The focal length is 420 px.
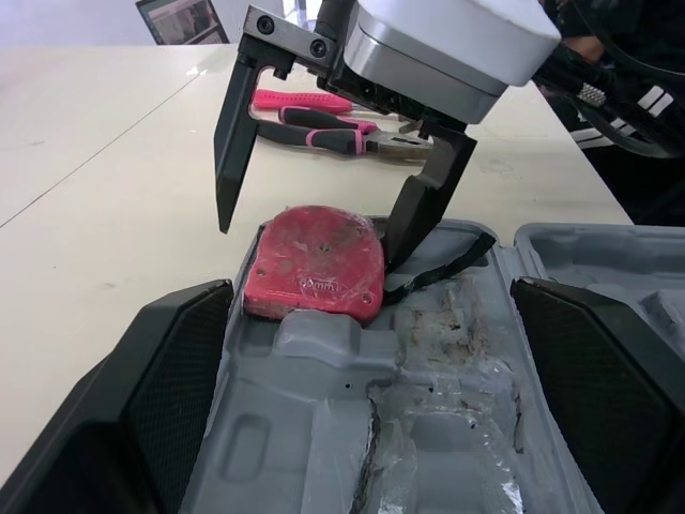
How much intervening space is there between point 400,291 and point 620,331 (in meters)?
0.129

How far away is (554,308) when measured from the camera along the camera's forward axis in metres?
0.082

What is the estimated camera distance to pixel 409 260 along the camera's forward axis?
211mm

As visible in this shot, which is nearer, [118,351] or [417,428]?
[118,351]

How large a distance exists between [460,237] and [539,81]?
0.097 meters

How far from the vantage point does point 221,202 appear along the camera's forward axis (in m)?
0.182

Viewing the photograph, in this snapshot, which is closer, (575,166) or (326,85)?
(326,85)

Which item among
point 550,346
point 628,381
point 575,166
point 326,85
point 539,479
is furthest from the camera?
point 575,166

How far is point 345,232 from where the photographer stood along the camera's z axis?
20.2cm

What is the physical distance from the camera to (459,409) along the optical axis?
0.149 meters

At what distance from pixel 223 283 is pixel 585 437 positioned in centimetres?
7.8

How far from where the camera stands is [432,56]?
0.318ft

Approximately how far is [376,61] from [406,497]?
123 millimetres

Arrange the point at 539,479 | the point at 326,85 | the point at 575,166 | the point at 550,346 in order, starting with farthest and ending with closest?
the point at 575,166 → the point at 326,85 → the point at 539,479 → the point at 550,346

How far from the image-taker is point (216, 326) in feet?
0.297

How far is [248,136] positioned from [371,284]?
0.079m

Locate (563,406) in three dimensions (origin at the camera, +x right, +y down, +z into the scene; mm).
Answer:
(42, 28, 79)

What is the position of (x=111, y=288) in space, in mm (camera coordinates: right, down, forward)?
(-117, 15, 215)

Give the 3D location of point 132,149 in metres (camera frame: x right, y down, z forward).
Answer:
(-0.173, -0.091, 0.349)

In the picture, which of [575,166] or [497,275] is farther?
[575,166]

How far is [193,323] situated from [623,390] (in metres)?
0.071

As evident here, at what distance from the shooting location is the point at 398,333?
17.7cm

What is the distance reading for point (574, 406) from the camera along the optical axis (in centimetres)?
7.6
